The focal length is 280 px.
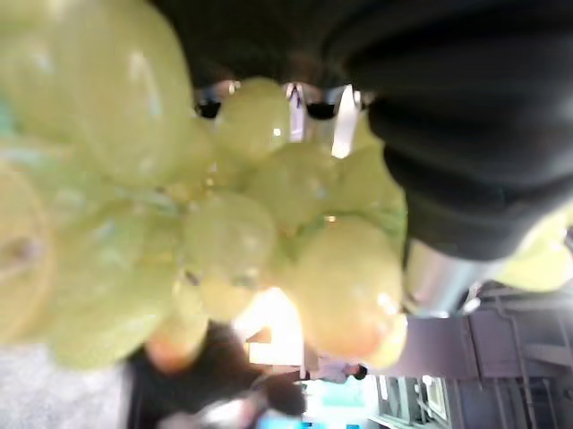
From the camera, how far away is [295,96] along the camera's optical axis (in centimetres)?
12.0

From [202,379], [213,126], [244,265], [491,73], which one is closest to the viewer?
[491,73]

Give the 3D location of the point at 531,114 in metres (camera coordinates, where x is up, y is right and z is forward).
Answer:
(0.020, 0.040, 0.047)

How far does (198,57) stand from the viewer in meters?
0.07

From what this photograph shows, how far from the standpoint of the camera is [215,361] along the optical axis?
192mm

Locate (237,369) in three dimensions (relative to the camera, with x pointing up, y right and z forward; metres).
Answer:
(-0.094, -0.036, 0.192)

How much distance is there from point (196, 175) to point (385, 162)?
0.06m

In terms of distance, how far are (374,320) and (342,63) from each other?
6.6 cm

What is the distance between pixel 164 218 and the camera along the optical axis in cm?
6.8

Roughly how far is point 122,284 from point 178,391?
0.526 feet

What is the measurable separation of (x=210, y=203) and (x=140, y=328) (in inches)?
1.74

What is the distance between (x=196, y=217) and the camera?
0.07 meters

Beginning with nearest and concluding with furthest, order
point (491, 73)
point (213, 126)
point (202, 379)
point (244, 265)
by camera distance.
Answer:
point (491, 73)
point (244, 265)
point (213, 126)
point (202, 379)

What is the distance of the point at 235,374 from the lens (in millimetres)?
192

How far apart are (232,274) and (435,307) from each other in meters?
0.06

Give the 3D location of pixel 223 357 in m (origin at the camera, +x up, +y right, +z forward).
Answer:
(-0.086, -0.046, 0.193)

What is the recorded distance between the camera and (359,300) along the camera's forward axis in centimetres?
8.0

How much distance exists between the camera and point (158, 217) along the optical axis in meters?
0.07

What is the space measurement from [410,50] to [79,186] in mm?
71

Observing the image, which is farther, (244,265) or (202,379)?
(202,379)

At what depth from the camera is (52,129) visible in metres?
0.06

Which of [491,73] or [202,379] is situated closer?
[491,73]

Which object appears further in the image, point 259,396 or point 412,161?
point 259,396
